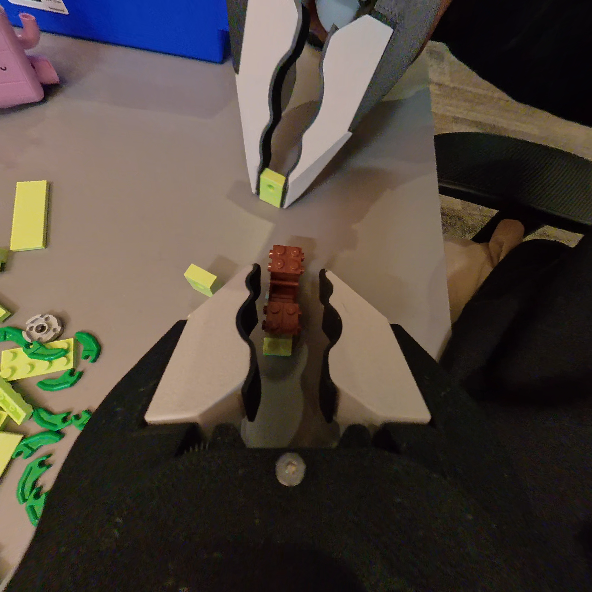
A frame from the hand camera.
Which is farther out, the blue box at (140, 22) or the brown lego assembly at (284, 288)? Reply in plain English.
Checking the blue box at (140, 22) against the brown lego assembly at (284, 288), the farther from the camera turns out to be the blue box.
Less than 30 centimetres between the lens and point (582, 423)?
yes
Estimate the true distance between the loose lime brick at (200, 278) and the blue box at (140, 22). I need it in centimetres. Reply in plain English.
From the loose lime brick at (200, 278) to the blue box at (140, 22) it is 21.8 centimetres.
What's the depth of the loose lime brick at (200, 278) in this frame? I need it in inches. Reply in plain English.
Along the camera's viewing axis, the loose lime brick at (200, 278) is 5.4 inches out.
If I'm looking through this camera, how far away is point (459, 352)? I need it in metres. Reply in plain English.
Along the camera's viewing axis, point (459, 352) is 0.162 metres out.
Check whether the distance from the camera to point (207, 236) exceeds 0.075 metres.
yes
